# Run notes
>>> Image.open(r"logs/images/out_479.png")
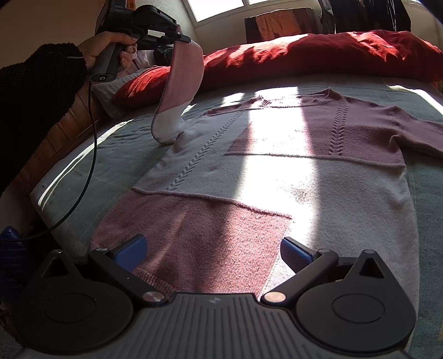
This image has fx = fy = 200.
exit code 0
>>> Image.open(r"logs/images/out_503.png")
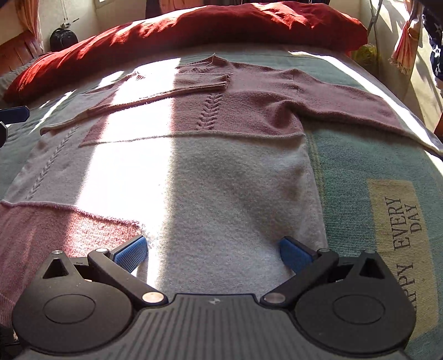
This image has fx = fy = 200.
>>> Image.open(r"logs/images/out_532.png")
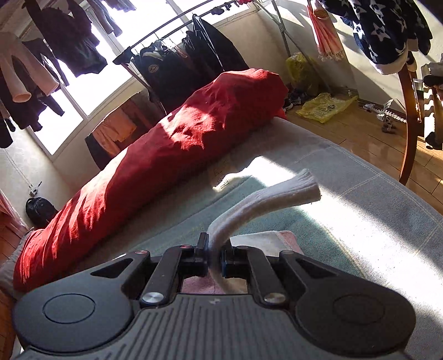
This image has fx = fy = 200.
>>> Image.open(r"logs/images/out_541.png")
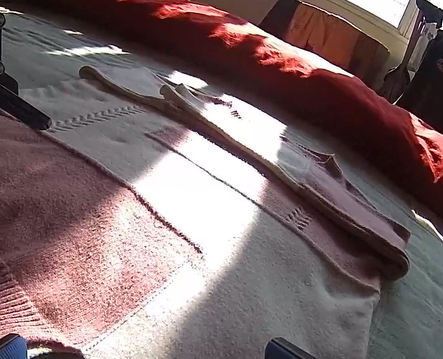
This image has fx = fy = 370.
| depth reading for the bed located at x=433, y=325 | 0.343 meters |
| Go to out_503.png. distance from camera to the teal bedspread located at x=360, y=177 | 0.165 meters |
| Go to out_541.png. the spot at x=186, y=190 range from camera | 0.321 meters |
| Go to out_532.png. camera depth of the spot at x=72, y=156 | 2.135 meters |
